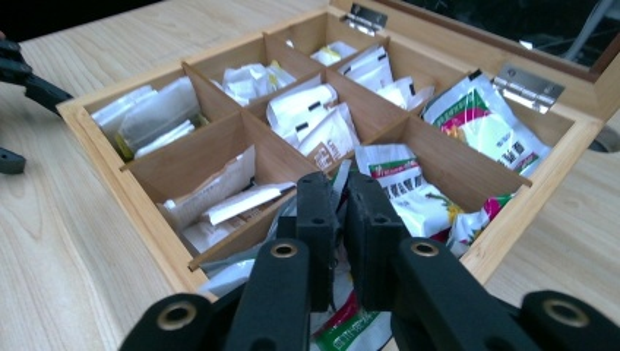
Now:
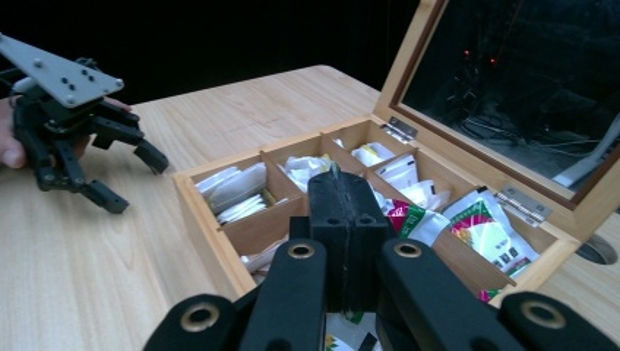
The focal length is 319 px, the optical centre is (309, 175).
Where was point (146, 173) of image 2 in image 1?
[54, 120]
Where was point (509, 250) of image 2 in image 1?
[513, 146]
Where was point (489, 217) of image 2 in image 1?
[485, 109]
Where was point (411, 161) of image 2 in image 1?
[382, 55]
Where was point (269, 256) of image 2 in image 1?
[208, 196]
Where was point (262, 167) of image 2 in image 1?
[187, 83]
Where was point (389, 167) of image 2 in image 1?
[355, 64]
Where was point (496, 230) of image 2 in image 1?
[495, 124]
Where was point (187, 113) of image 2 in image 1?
[104, 43]
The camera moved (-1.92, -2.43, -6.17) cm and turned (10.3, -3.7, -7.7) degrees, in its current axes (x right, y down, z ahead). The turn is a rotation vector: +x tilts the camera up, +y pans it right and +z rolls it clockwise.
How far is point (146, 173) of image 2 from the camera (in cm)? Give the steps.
Match in image 1: (54, 120)
Lens distortion: small
Without the rotation = (54, 120) rotated by (-10.3, 3.7, 7.7) degrees = (96, 149)
Shift in x = 96 - 146 = -50 px
Pixels from centre = 96 - 309 = -213 px
Depth = (focal length * move right - pixels from centre * move ahead) / shift = (319 * (-1.92) - (-213) * (-6.17)) / (-50) = (-612.48 - 1314.21) / (-50) = -1926.69 / (-50) = 38.5 cm
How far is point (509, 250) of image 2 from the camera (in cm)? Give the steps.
Match in image 1: (513, 146)
Lens distortion: small
Without the rotation = (513, 146) rotated by (-10.3, 3.7, 7.7) degrees = (543, 234)
Shift in x = 543 - 509 = 34 px
Pixels from centre = 543 - 309 = 234 px
Depth = (focal length * move right - pixels from centre * move ahead) / shift = (319 * (-1.92) - 234 * (-6.17)) / 34 = (-612.48 - (-1443.78)) / 34 = 831.3 / 34 = 24.4 cm
